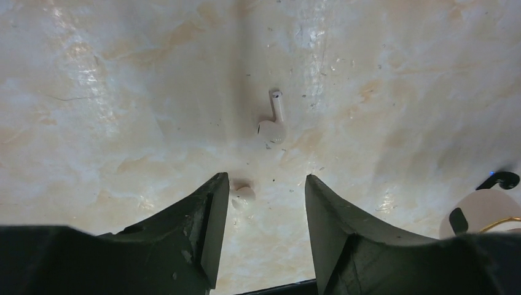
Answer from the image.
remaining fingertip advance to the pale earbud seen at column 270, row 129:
3.6cm.
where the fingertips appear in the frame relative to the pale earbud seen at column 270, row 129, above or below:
Below.
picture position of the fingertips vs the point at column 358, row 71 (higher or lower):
Lower.
